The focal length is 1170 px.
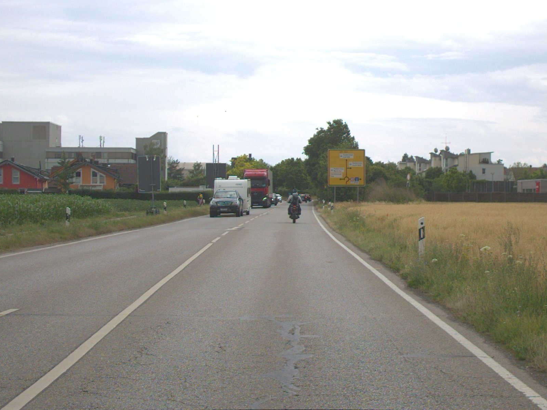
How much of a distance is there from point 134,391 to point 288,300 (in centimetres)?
760

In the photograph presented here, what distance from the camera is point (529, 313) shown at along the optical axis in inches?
532

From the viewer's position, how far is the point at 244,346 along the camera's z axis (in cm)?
1156

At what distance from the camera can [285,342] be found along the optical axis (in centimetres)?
1197

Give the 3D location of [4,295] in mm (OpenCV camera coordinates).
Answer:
(-3898, 1303, 17059)

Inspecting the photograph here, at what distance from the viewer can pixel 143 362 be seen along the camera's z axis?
10.4 meters

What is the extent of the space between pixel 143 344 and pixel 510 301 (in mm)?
4731

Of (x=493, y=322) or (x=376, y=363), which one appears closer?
(x=376, y=363)

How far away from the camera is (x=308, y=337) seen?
40.8 feet

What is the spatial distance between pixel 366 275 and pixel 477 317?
7.52 meters

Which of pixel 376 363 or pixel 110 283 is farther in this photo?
pixel 110 283

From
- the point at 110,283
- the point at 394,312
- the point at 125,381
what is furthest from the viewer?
the point at 110,283

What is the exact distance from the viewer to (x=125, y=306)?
15.2m

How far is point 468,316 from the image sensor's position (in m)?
14.7

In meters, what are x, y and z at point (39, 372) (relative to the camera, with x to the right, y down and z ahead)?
(-1.97, 1.40, 9.92)

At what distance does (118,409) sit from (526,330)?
536 cm

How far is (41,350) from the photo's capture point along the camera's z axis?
1119cm

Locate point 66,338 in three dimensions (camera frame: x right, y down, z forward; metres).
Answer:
(-2.12, 1.36, 12.03)

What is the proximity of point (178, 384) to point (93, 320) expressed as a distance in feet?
14.9

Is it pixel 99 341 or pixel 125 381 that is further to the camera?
pixel 99 341

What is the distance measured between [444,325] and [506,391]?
473cm

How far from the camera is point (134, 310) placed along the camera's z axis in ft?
47.8

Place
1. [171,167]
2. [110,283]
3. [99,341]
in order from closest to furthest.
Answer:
[99,341], [110,283], [171,167]
